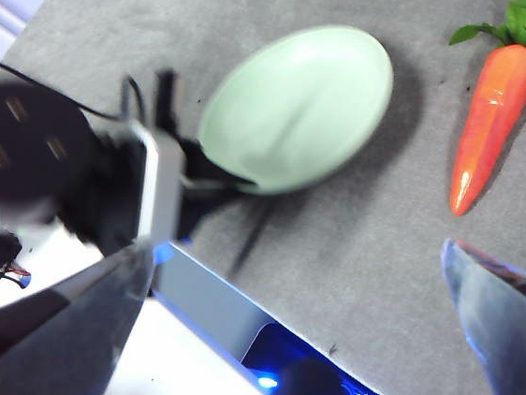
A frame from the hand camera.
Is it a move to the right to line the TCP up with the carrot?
yes
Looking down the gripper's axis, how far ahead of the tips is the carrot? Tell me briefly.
The gripper's remaining advance to be level with the carrot is 21.1 centimetres.
